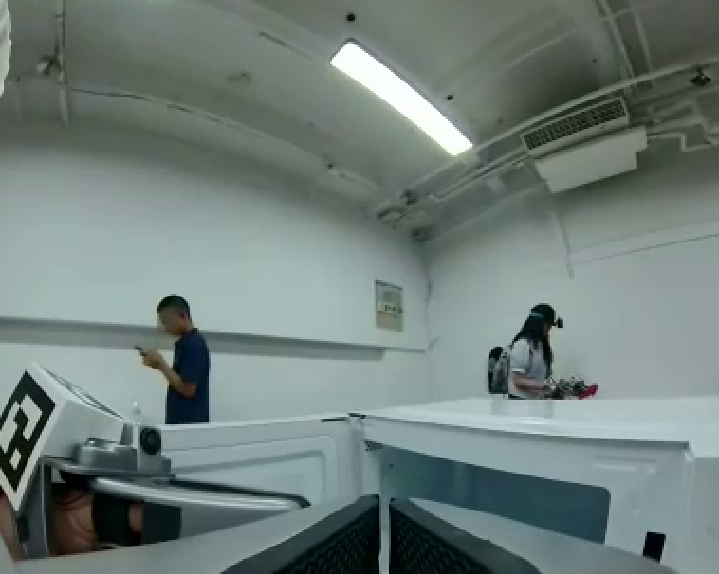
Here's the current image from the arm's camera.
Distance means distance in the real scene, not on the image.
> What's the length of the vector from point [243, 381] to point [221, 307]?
64 cm.
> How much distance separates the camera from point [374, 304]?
324 cm.
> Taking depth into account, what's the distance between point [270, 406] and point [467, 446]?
244 cm.
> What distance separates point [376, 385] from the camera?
300 cm.
